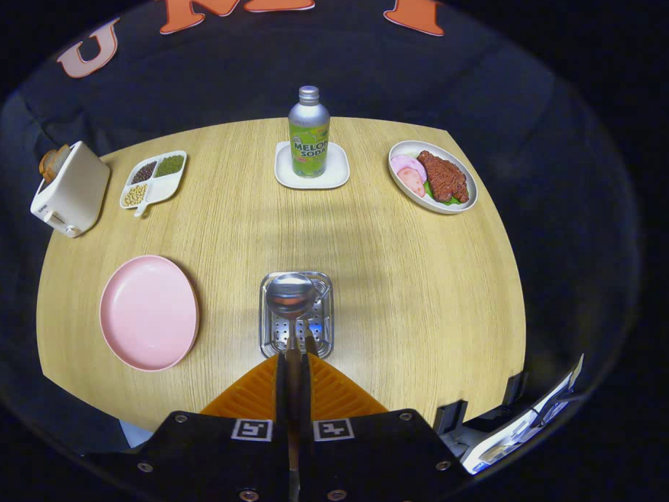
Taking 11 centimetres as the threshold, is the pink plate located at column 148, row 313 beyond it from the camera? (yes/no)

yes

What distance separates the point at column 119, row 391 from the camera? Reply in plain English.

About 20.7 centimetres from the camera.

Does the point at column 463, row 145 appear deeper in the image than the point at column 422, row 226? (yes/no)

yes

The point at column 436, row 273 is how far from the camera? Reply in plain English.

Its depth is about 35.3 centimetres.

Let me know whether the point at column 190, row 249 is farther from the camera than 14 centimetres. (yes/no)

yes

What depth does the camera see the point at column 275, row 255 at? Reply in plain English.

Its depth is about 34.3 centimetres.

What's the z-distance of the point at column 146, row 301 from the camera? Reply in plain English.

Its depth is about 28.0 centimetres.

